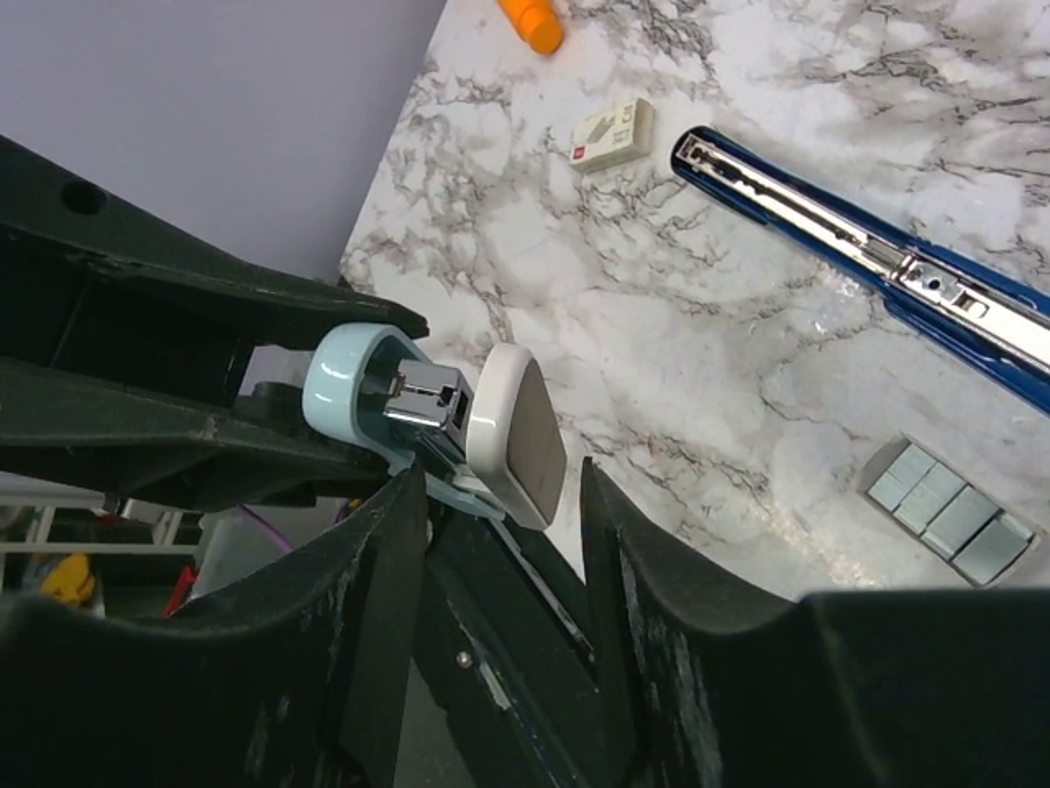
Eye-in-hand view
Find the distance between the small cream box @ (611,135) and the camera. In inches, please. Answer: 15.7
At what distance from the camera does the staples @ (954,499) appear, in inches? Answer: 9.4
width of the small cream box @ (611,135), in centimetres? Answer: 3.5
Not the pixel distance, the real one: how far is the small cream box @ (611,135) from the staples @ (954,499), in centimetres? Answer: 27.8
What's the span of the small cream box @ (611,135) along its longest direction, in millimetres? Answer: 57
